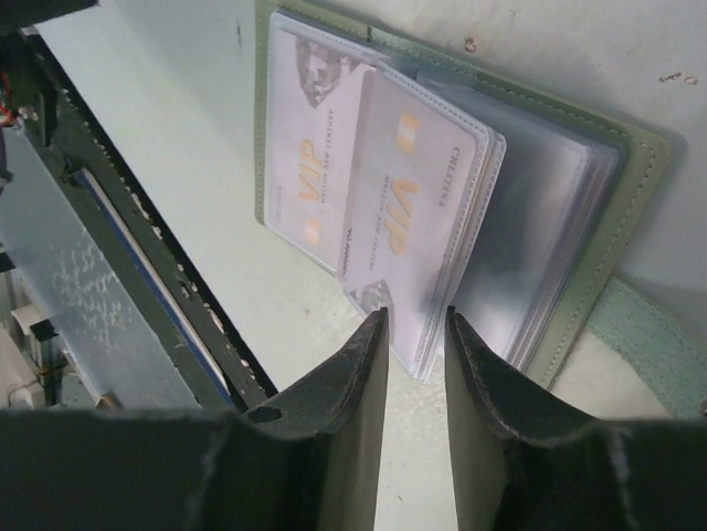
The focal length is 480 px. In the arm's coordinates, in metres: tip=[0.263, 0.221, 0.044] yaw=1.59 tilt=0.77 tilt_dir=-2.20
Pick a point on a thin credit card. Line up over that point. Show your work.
Thin credit card: pixel (424, 146)
Where the gripper would land: (435, 305)
Error right in the picture ≈ -0.006 m
Error up in the picture ≈ 0.050 m
Picture right, in the arm's axes = (cos(yaw), sin(yaw)) = (cos(1.59), sin(1.59)) = (-0.019, 1.000)
Picture up, in the arm's axes = (-sin(yaw), cos(yaw)) = (-1.000, -0.019)
Move = error right × picture right + error up × picture up = -0.006 × (-0.019, 1.000) + 0.050 × (-1.000, -0.019) = (-0.050, -0.007) m
New position = tip + move = (0.263, 0.221) + (-0.050, -0.007) = (0.213, 0.214) m
Length of the move = √((-0.050)² + (-0.007)²) = 0.050 m
Lined up already (within 0.02 m)? 0.050 ≥ 0.02, so no
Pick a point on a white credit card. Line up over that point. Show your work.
White credit card: pixel (320, 66)
Where the gripper would land: (435, 305)
Error right in the picture ≈ -0.060 m
Error up in the picture ≈ 0.069 m
Picture right, in the arm's axes = (cos(yaw), sin(yaw)) = (cos(1.59), sin(1.59)) = (-0.019, 1.000)
Picture up, in the arm's axes = (-sin(yaw), cos(yaw)) = (-1.000, -0.019)
Move = error right × picture right + error up × picture up = -0.060 × (-0.019, 1.000) + 0.069 × (-1.000, -0.019) = (-0.068, -0.061) m
New position = tip + move = (0.263, 0.221) + (-0.068, -0.061) = (0.195, 0.160) m
Length of the move = √((-0.068)² + (-0.061)²) = 0.091 m
Lined up already (within 0.02 m)? 0.091 ≥ 0.02, so no
